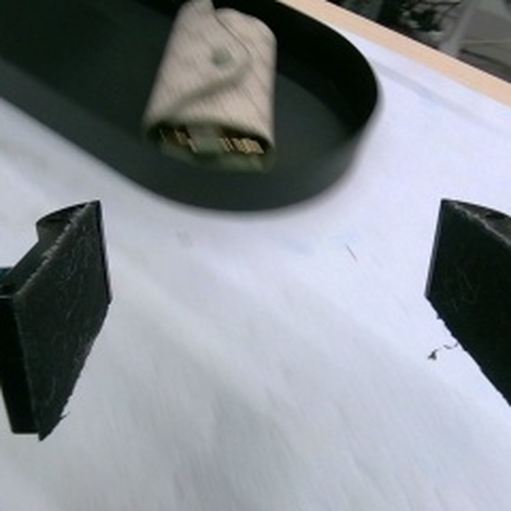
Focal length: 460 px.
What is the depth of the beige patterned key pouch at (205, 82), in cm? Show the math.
True size: about 5.8 cm
Opposite edges: (161, 68), (271, 103)
Size in the image = sqrt((271 - 161)^2 + (103 - 68)^2) = 115 px
Distance from the camera = focal length * true size / size in the image = 460 * 5.8 / 115 = 23.2 cm
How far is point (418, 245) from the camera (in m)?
0.22
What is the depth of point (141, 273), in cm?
19.2
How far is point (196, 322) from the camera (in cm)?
18.2
